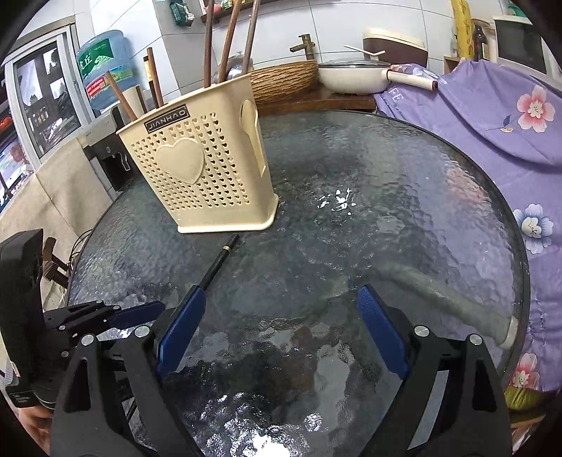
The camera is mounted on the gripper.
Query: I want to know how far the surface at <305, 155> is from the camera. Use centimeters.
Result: Around 35.5 centimeters.
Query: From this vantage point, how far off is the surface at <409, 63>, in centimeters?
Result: That's 57.3 centimeters.
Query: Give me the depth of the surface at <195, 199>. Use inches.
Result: I'd say 8.8 inches.
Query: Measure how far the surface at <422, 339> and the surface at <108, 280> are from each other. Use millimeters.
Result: They're about 354 millimeters apart.
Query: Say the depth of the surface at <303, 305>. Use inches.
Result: That's 6.6 inches.
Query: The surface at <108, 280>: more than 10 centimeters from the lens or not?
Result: Yes
